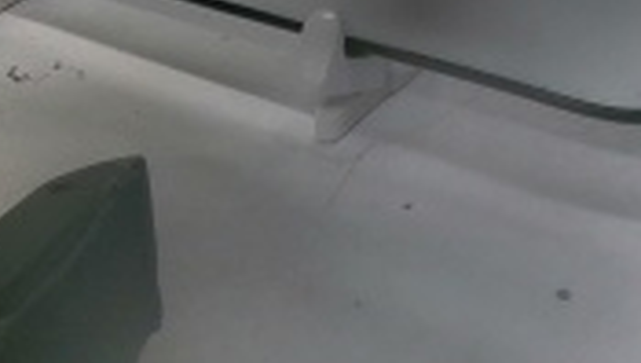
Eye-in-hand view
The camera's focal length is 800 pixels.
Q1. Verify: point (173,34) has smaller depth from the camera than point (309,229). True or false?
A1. False.

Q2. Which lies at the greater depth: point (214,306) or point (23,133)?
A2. I think point (23,133).

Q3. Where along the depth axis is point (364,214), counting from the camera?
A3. I'd estimate 20.0 cm.

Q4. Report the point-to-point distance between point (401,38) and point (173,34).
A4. About 10.9 cm, straight-line.

